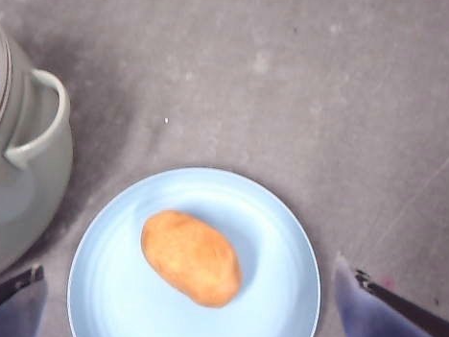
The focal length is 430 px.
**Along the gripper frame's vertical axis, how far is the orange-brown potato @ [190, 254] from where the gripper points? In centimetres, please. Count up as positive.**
-8.4

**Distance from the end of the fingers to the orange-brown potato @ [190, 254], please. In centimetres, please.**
18.3

